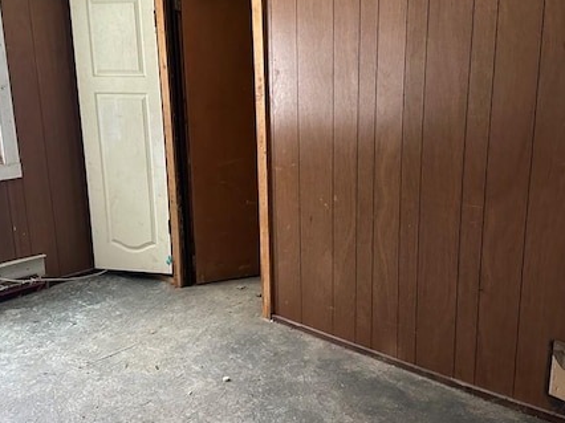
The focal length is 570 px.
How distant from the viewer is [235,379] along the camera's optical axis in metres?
2.78

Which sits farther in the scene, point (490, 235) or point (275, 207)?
point (275, 207)

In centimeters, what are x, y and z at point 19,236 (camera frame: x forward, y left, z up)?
(382, 174, -17)

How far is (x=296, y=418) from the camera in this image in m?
2.47

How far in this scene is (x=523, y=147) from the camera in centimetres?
222

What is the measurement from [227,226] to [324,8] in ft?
5.82

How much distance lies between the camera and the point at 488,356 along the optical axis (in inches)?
98.8

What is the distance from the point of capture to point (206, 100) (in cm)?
374

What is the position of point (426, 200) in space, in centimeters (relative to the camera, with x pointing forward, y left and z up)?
(257, -66, 5)

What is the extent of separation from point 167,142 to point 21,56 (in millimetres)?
1057

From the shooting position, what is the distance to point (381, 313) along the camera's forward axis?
2878 mm

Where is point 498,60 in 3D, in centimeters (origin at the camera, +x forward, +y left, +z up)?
(221, -86, 60)

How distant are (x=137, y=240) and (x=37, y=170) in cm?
80

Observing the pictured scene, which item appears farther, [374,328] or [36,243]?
[36,243]

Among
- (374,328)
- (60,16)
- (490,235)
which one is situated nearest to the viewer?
(490,235)

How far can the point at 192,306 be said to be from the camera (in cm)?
364

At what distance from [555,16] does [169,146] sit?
8.12 ft

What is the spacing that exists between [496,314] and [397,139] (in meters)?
0.90

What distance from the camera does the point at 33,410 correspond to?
8.45ft

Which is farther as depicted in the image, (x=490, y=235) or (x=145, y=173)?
(x=145, y=173)

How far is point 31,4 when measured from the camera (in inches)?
144

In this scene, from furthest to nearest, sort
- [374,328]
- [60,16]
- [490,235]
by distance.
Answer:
[60,16]
[374,328]
[490,235]

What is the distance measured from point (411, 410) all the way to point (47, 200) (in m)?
2.77
